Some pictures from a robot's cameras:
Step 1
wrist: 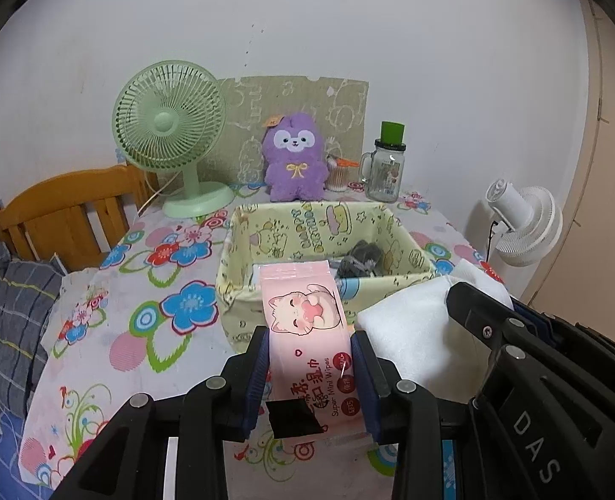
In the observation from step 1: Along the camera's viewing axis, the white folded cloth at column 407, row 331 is 0.11 m out.
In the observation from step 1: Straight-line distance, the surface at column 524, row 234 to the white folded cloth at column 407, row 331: 0.78 m.
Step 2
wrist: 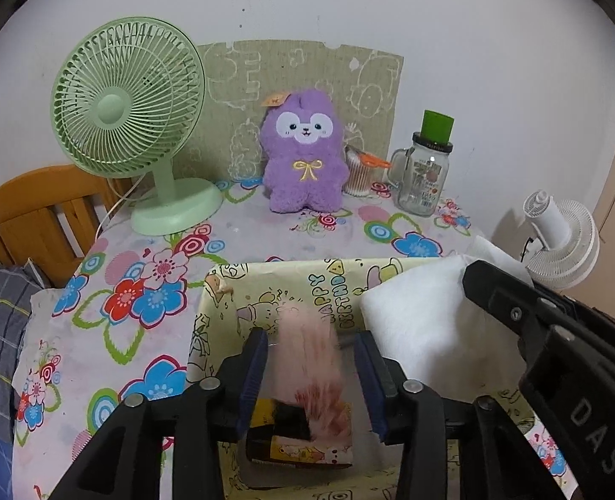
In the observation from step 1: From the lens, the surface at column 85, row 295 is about 0.30 m away.
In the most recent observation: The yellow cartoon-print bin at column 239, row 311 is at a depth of 0.19 m.
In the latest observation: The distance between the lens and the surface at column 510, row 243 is 0.71 m.
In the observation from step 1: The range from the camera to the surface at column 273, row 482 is 0.14 m.
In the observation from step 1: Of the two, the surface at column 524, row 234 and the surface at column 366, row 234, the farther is the surface at column 524, row 234.
